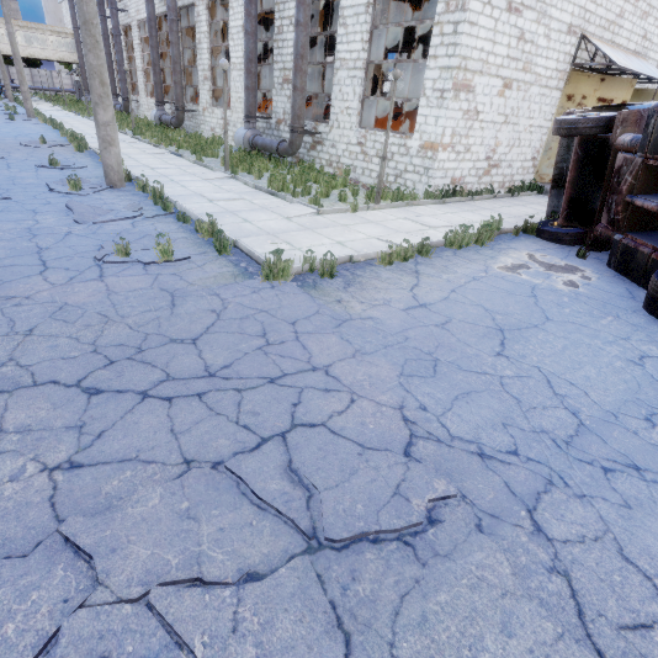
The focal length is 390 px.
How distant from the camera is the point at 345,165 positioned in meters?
15.1

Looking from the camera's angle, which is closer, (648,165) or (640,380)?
(640,380)

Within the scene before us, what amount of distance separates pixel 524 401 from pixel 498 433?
0.68 meters

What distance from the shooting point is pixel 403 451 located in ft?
10.7

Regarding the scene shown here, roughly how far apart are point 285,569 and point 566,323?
17.2 ft

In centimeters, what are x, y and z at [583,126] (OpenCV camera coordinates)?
(532, -425, 843)

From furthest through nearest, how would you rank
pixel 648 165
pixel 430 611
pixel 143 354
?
pixel 648 165 → pixel 143 354 → pixel 430 611

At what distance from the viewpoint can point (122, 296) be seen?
5.17 m

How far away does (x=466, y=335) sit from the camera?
202 inches

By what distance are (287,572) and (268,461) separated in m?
0.84

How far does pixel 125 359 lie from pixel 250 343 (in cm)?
130

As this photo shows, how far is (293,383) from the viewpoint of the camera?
3.91m

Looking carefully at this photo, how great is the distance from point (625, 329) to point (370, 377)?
13.7 feet

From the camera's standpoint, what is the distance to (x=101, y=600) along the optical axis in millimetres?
2010

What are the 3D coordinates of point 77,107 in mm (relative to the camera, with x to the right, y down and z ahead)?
(-24777, -21742, 38120)

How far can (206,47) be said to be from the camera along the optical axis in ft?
73.6

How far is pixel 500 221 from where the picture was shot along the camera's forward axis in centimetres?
950

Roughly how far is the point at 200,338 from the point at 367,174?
1236 cm

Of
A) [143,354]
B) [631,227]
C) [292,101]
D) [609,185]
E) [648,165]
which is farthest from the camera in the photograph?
[292,101]

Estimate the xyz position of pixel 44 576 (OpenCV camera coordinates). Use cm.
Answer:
(-157, 137, 213)

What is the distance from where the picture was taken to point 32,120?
83.5ft

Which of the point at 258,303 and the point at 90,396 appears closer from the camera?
the point at 90,396

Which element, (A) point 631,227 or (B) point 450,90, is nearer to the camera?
(A) point 631,227
